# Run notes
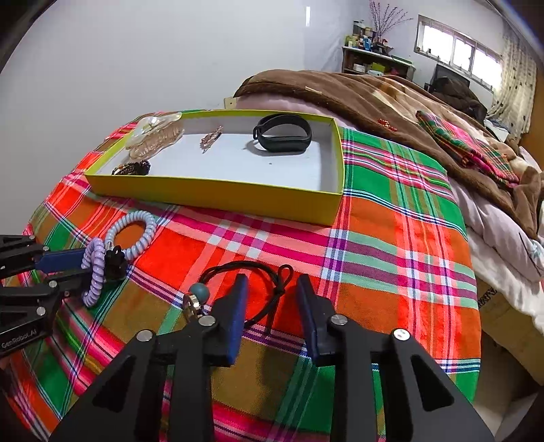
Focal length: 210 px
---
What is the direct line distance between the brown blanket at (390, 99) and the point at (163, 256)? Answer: roughly 29.4 in
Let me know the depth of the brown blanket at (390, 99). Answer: roughly 19.9 in
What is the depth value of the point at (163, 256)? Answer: roughly 5.5 in
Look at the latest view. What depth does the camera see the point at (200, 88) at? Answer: roughly 34.8 in
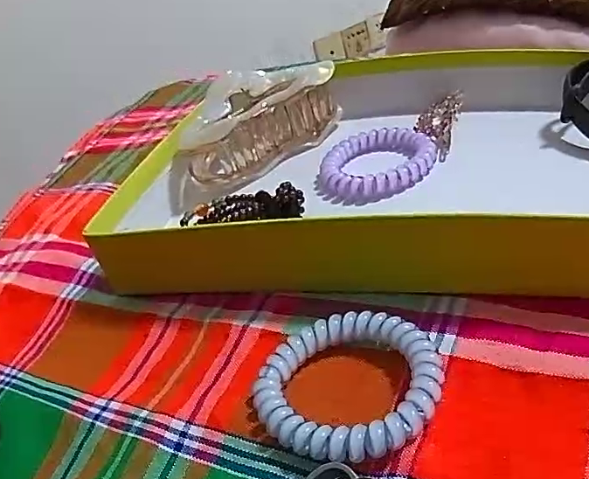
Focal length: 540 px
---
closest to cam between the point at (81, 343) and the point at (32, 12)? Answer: the point at (81, 343)
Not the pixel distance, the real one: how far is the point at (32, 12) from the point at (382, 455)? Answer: roughly 37.3 in
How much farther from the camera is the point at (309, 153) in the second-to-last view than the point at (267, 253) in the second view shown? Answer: 1.7 in
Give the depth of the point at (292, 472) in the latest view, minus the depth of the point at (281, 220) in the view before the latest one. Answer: -1.1 in
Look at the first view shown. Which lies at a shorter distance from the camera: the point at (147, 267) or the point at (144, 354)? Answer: the point at (144, 354)
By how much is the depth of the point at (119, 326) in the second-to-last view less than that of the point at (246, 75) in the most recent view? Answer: 7.0 in
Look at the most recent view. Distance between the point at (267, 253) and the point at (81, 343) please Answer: roughly 3.5 in
